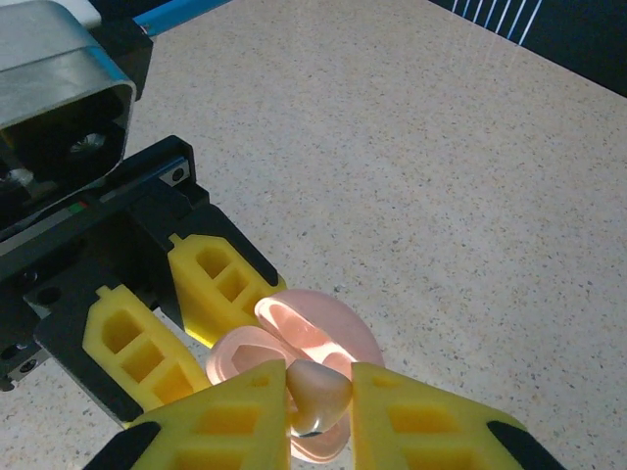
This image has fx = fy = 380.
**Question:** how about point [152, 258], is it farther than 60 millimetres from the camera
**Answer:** yes

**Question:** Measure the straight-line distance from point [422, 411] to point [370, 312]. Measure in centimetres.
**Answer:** 25.8 centimetres

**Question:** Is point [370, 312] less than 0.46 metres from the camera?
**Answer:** yes

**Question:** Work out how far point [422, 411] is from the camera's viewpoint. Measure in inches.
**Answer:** 2.8 inches

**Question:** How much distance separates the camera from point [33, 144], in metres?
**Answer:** 0.076 metres

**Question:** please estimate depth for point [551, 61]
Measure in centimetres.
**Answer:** 49.3 centimetres

